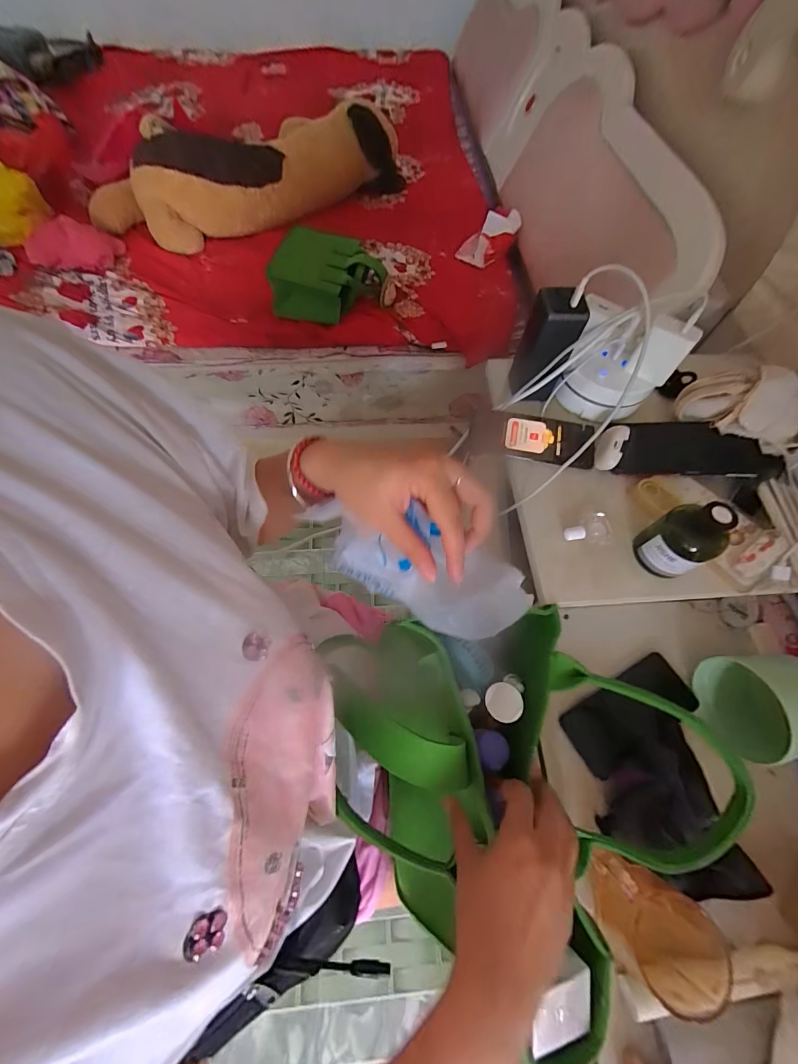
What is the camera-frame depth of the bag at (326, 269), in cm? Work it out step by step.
Opposite edges: (266, 275), (387, 275)
Actual size across the view ≈ 29.3 cm
Size in the image = 387 - 266 = 121 px
Focal length ≈ 380 px
Depth = focal length · actual size / size in the image = 380 · 29.3 / 121 = 92.0 cm
